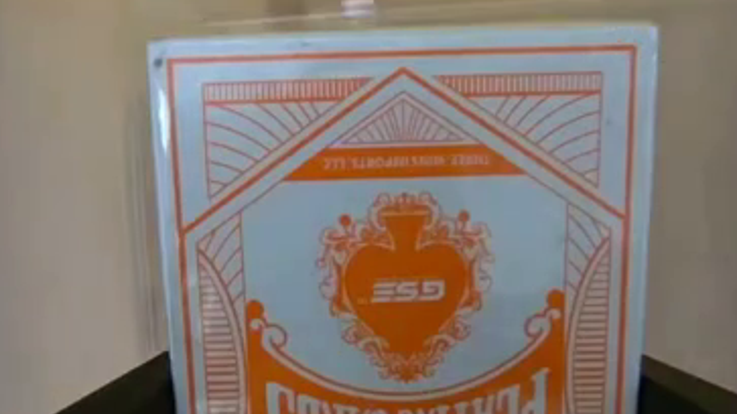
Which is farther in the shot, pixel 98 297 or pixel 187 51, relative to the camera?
pixel 98 297

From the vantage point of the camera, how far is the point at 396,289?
9.0cm

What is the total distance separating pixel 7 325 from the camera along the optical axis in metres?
0.150

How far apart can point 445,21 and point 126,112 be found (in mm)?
71

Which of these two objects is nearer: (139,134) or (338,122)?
(338,122)

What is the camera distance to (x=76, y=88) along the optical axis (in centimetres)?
14.7

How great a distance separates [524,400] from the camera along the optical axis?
0.092 m

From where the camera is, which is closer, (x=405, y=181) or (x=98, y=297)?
(x=405, y=181)

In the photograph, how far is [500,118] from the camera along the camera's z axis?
0.292ft

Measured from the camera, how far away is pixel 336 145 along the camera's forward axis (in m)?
0.088

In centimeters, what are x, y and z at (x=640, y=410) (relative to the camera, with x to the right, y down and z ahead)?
(3.8, 2.9, 9.1)

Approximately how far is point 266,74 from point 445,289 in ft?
0.123

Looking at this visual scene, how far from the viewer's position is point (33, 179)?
0.149 meters

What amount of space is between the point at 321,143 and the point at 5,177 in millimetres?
99

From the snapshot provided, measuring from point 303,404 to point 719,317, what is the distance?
0.089 meters

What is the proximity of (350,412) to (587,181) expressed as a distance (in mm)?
46

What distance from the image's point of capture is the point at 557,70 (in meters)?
0.089

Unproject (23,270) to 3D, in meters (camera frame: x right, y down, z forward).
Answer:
(-0.081, 0.015, 0.149)

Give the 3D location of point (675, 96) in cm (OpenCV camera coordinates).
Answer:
(5.9, -2.1, 13.0)

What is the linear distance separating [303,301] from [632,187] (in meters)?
0.047

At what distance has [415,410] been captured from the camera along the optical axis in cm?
9.2
